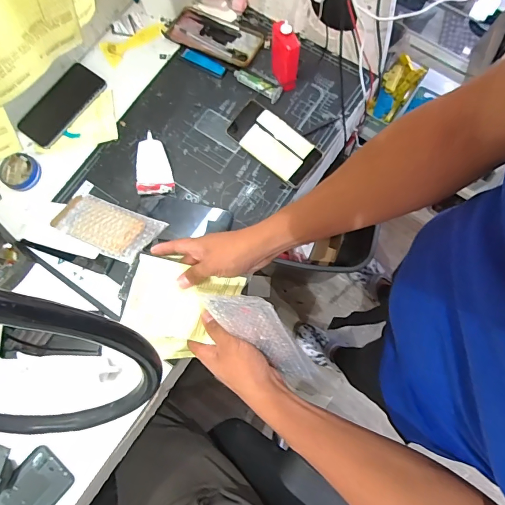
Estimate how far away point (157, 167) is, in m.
0.597
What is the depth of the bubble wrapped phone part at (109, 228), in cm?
57.4
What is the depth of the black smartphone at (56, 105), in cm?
64.6
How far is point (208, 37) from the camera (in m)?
0.653
